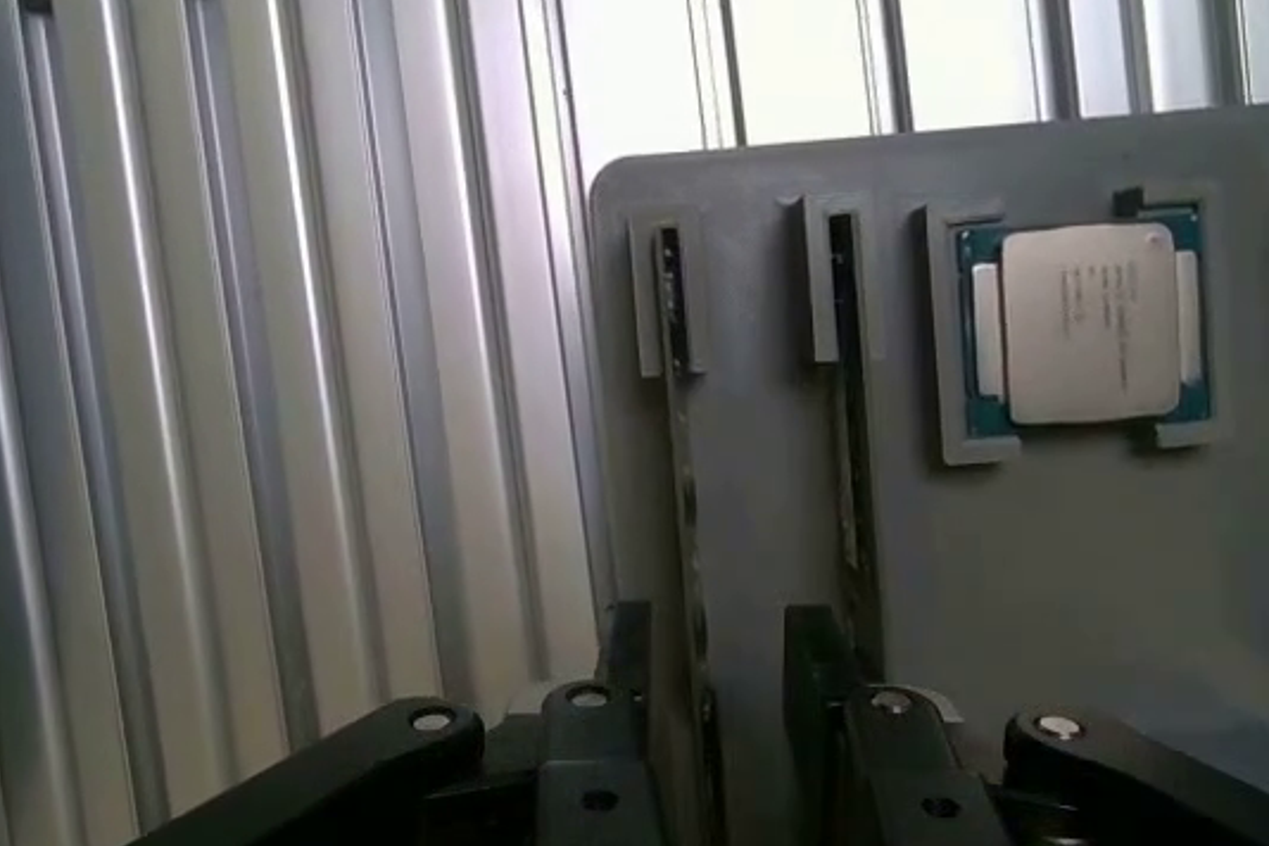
Range to the processor chip at [1087, 291]? Answer in a sentence.
=> The depth of the processor chip at [1087, 291] is 20.0 cm.
Would the processor chip at [1087, 291] go between two walls 8.3 cm apart? True or false?
=> true
Estimate depth: the grey holder plate at [1108, 573]. Answer in a sentence.
=> The z-distance from the camera to the grey holder plate at [1108, 573] is 21.6 cm.
